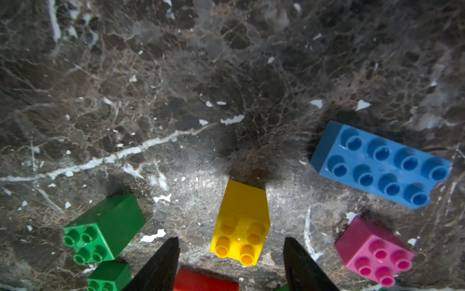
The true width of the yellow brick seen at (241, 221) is 3.1cm.
